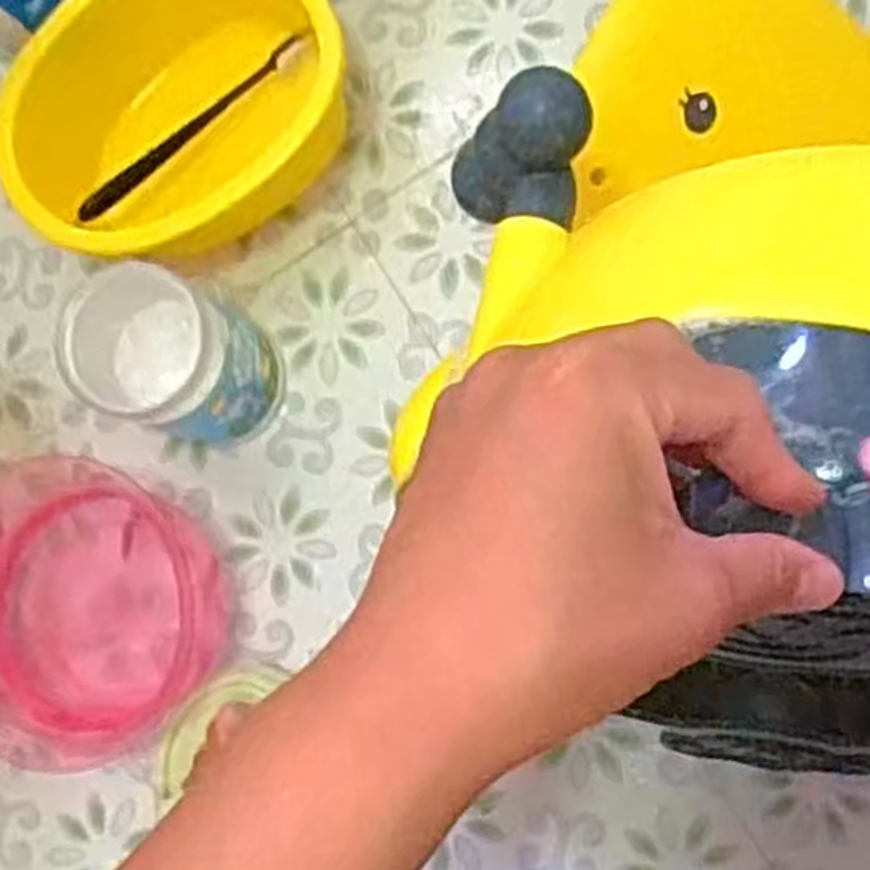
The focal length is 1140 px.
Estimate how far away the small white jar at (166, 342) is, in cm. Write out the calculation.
Opposite edges: (62, 311), (277, 403)
Real size ≈ 13.4 cm
Size in pixels = √((277 - 62)² + (403 - 311)²) = 234 px
Distance = focal length · real size / size in pixels = 1140 · 13.4 / 234 = 65.3 cm
